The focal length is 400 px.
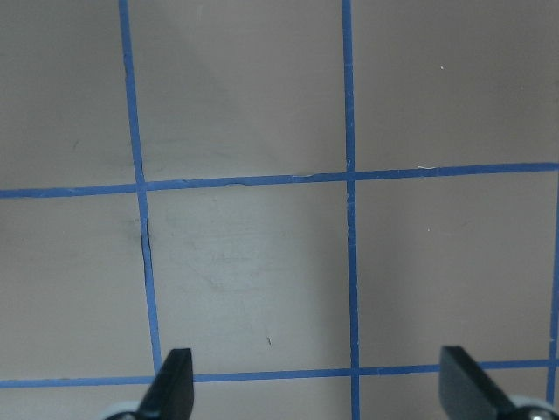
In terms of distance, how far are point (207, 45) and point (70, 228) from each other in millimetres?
262

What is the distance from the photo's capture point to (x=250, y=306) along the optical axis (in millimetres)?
482

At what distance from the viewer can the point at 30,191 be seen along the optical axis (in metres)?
0.464

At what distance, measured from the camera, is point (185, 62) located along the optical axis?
1.453ft

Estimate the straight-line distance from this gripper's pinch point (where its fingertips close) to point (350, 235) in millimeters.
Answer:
317

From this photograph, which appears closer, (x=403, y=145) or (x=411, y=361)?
(x=403, y=145)

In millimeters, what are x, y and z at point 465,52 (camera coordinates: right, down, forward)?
(199, -171, 439)

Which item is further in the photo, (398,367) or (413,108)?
(398,367)

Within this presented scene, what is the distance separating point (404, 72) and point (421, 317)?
11.15 inches

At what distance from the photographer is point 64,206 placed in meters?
0.466

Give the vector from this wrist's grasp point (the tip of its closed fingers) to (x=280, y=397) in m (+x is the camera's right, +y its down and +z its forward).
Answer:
(-0.015, 0.174, 0.338)

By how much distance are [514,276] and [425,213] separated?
131 millimetres

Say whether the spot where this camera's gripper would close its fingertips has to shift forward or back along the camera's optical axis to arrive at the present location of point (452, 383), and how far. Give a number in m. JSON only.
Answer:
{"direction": "back", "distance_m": 0.026}

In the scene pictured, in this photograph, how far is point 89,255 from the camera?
0.475 metres

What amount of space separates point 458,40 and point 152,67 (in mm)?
335

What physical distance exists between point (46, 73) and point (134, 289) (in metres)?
0.261

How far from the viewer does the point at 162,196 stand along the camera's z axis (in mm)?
464

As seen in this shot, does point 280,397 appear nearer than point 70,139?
No

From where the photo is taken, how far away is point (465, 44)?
0.438m

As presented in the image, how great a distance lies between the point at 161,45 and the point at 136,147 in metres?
0.115

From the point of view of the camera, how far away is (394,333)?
485 millimetres

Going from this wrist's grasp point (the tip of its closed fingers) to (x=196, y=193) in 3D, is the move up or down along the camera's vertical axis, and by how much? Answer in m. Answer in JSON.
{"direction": "up", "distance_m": 0.076}

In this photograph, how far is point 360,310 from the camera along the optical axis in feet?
1.579

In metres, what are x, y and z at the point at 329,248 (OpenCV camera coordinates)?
(0.054, 0.045, 0.471)

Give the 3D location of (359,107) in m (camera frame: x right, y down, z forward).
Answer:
(0.084, -0.113, 0.448)
